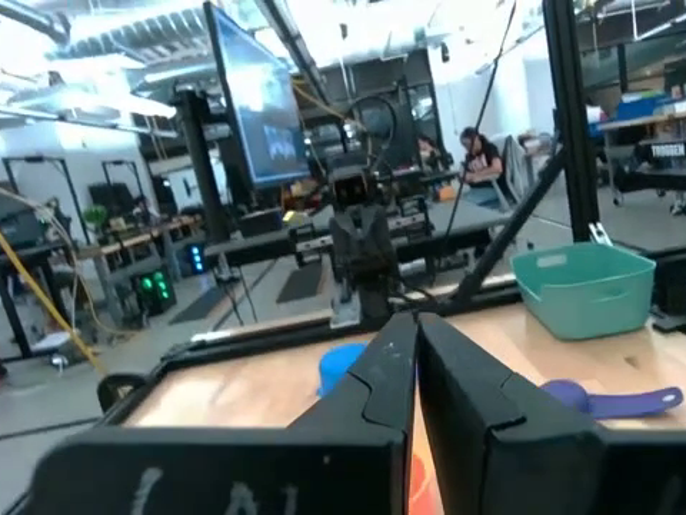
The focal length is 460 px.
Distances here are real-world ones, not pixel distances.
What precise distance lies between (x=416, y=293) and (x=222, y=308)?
12.982ft

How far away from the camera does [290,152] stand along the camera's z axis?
1501mm

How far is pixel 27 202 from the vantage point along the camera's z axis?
403.0 cm

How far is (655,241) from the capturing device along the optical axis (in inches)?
126.33

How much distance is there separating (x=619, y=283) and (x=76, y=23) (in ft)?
16.189

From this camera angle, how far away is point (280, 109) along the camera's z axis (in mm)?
1484

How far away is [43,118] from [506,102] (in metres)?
4.744

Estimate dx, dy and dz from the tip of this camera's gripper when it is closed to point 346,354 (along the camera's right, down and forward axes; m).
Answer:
(-0.011, 0.099, 0.462)

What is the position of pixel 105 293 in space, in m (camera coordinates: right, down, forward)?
(-2.300, 0.355, 4.618)

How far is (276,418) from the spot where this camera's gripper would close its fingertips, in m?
0.484

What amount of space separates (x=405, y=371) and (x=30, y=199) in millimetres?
5295

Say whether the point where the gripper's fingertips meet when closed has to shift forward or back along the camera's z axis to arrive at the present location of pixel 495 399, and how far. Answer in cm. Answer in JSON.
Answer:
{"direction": "back", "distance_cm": 4.4}

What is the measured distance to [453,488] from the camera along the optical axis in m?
0.075

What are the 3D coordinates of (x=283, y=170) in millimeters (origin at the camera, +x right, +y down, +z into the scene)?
(-174, -258, 1399)

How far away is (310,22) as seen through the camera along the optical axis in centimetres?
480.6

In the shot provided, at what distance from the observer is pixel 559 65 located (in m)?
0.680

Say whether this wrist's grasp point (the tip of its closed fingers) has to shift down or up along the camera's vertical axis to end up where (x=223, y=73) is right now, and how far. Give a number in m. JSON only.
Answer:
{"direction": "up", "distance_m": 0.449}

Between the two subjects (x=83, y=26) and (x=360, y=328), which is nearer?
(x=360, y=328)

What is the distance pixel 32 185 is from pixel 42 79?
1.045m

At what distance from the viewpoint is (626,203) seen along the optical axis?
14.896 feet

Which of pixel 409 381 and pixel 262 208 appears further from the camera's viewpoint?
pixel 262 208

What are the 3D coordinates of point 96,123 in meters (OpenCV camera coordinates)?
(-2.648, -1.441, 5.142)

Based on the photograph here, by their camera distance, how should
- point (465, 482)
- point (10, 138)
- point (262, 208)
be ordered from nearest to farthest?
point (465, 482) < point (262, 208) < point (10, 138)

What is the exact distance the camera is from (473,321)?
0.712 m

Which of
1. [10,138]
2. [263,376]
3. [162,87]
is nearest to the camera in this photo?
[263,376]

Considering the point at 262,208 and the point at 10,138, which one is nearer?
the point at 262,208

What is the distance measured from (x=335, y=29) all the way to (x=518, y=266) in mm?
4769
